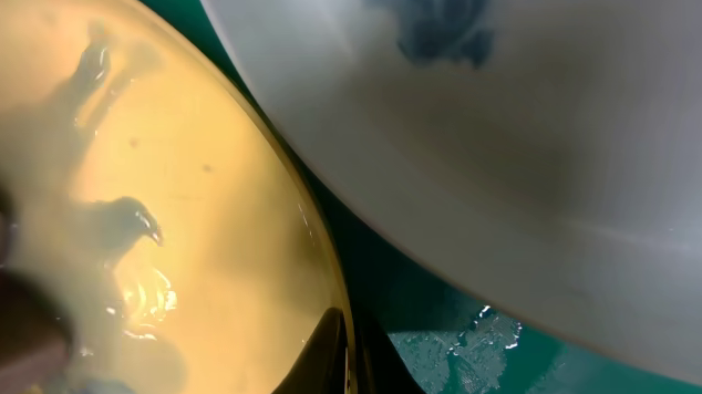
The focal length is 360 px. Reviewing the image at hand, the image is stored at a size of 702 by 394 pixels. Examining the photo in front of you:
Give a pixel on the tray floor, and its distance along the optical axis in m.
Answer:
(484,348), 0.093 m

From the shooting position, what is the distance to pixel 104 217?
10.7cm

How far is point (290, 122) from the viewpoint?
0.08 metres

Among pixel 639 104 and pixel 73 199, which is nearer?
pixel 639 104

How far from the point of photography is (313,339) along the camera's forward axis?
74 millimetres

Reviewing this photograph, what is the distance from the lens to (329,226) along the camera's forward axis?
0.297 ft

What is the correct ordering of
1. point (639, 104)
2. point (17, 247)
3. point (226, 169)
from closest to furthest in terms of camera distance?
point (639, 104) → point (226, 169) → point (17, 247)

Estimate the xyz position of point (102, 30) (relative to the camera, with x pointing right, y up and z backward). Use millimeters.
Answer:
(-63, 42, -90)

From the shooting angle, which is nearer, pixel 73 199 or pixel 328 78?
pixel 328 78

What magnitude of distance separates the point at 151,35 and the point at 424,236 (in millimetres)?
83

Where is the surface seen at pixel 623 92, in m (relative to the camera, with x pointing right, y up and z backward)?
(0.052, 0.020, -0.068)

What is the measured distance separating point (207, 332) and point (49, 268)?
2.42 inches

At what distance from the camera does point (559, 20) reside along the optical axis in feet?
0.22

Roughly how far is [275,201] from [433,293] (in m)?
0.05

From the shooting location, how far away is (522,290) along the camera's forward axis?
3.23 inches

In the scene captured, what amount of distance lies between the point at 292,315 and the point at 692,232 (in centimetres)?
9.2

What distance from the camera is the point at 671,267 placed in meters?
0.07

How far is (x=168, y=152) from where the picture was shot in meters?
0.10
